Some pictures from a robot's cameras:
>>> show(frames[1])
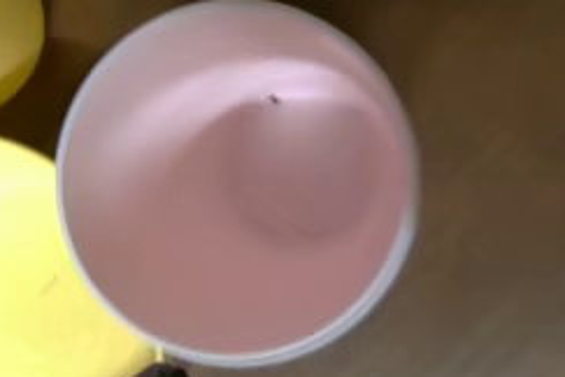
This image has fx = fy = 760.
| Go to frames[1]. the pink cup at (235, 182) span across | 7.6 cm |
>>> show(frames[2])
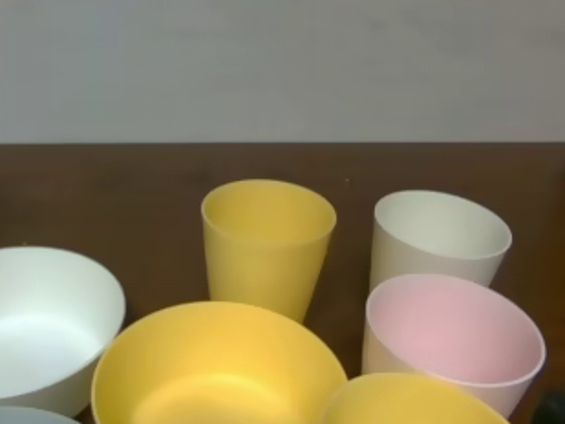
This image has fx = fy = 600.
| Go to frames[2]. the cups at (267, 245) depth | 31.1 cm |
